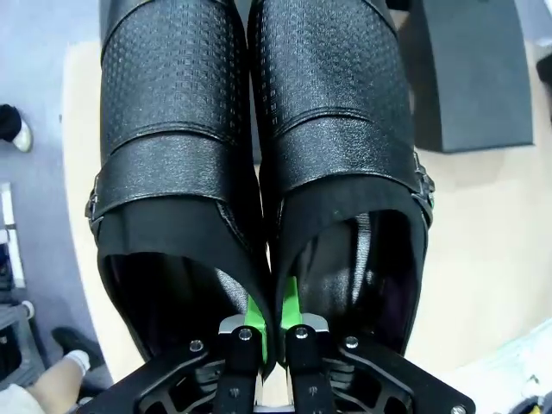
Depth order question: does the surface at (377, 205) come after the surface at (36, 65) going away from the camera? no
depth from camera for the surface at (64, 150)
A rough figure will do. roughly 35 centimetres
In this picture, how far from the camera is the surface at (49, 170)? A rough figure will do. roughly 116 centimetres
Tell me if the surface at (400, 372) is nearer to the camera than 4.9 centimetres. no
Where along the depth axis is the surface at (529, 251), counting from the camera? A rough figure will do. roughly 44 centimetres
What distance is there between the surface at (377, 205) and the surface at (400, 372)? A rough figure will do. roughly 6 centimetres
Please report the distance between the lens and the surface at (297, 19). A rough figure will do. roughly 12 centimetres
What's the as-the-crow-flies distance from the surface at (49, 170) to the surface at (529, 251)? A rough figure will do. roughly 168 centimetres
